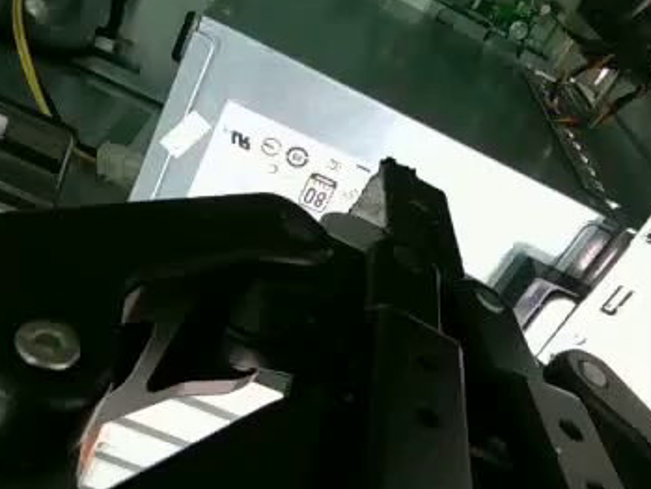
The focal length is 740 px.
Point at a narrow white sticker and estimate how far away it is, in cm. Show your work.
Pixel: (193, 127)
Edge pixels: (168, 150), (204, 117)
Apparent span = sqrt((204 - 168)**2 + (150 - 117)**2) = 49 px
True span ~ 1.5 cm
Distance from the camera = focal length * true span / apparent span = 740 * 1.5 / 49 = 22.7 cm
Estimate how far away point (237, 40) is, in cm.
20.2
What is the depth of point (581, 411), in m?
0.10
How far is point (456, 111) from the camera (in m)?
0.24
